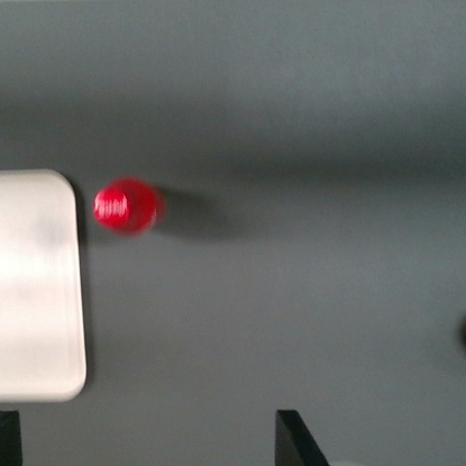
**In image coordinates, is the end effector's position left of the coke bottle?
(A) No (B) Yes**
(A) No

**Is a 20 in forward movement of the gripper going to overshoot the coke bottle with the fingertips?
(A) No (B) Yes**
(B) Yes

